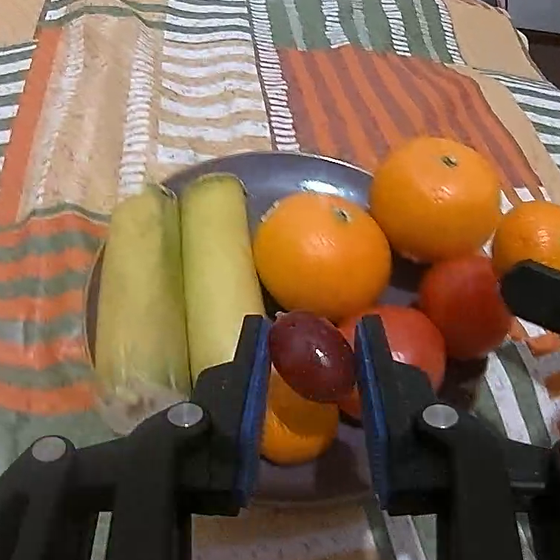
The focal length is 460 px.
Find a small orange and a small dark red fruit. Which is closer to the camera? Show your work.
Small orange: pixel (435, 192), depth ~ 20.0 cm
Small dark red fruit: pixel (312, 359), depth ~ 11.1 cm
Depths: 11.1 < 20.0
Closer: small dark red fruit
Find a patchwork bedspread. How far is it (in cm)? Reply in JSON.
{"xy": [111, 49], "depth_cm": 29.9}
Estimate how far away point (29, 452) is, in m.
0.062
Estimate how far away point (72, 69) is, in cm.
29.6
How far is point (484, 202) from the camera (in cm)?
20.5
